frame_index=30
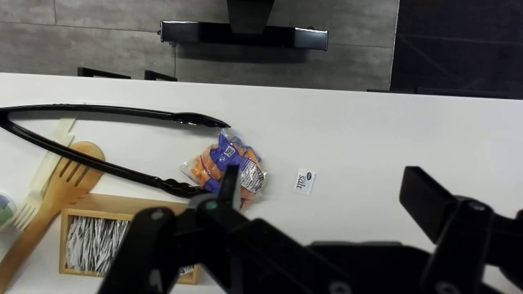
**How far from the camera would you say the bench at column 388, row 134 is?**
0.45 m

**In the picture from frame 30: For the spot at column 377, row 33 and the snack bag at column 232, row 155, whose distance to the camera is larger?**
the spot at column 377, row 33

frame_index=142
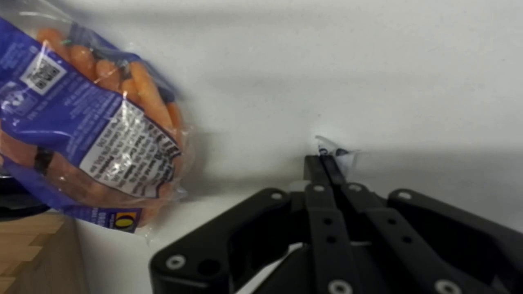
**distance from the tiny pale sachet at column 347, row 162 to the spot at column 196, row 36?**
0.11 m

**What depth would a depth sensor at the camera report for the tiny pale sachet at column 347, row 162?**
0.18 m

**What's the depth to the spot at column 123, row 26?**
0.14 m

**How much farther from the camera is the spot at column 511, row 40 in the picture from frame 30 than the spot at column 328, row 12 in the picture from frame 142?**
1.11 m

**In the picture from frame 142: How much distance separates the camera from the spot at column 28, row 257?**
0.15 m

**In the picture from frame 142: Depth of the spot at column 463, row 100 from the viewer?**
0.16 m

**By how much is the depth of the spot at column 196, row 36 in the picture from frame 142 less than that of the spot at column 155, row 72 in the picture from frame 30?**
1.05 m

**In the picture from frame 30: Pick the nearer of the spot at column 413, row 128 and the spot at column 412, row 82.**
the spot at column 413, row 128

